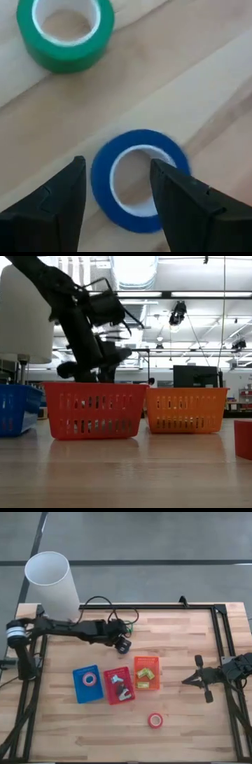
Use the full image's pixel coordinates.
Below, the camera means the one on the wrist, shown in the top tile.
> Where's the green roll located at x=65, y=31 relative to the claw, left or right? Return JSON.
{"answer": "left"}
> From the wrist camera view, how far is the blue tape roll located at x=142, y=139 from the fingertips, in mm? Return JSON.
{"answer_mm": 58}
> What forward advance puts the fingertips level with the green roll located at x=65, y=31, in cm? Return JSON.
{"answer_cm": 10.9}
